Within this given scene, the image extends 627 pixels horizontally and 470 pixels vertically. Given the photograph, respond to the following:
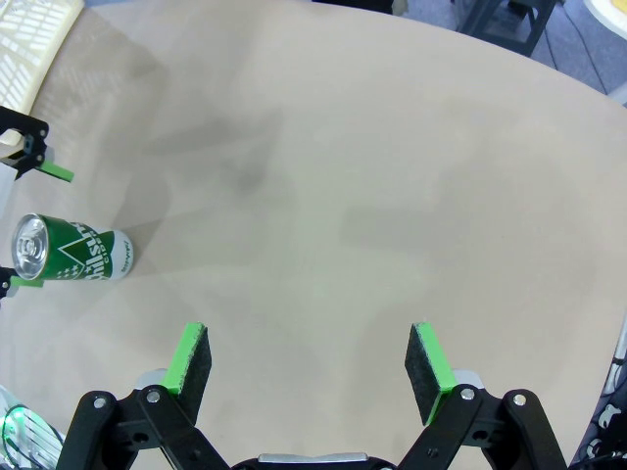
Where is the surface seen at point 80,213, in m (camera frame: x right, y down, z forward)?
(-0.274, -0.034, 0.349)

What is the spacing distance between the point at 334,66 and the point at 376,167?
0.381 feet

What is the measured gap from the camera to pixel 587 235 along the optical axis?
0.958 feet

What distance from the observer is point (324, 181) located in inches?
12.68

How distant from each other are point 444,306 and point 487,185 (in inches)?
4.80

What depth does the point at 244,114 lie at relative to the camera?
334 millimetres

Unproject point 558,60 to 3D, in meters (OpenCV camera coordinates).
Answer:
(1.053, -0.791, 1.126)

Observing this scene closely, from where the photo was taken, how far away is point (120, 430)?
78mm

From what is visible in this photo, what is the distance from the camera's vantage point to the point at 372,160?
0.319m

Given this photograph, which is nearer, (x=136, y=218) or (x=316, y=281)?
(x=316, y=281)

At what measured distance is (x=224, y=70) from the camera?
340mm

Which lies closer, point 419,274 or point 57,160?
point 419,274

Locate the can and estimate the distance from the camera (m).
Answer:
(68, 258), 0.230 m

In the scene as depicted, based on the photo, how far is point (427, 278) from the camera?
308 millimetres

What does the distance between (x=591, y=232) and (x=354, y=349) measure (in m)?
0.276

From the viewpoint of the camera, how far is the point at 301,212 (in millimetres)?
323

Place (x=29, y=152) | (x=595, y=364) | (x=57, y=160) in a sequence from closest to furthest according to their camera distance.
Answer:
(x=29, y=152), (x=595, y=364), (x=57, y=160)

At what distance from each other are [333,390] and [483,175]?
0.809 ft
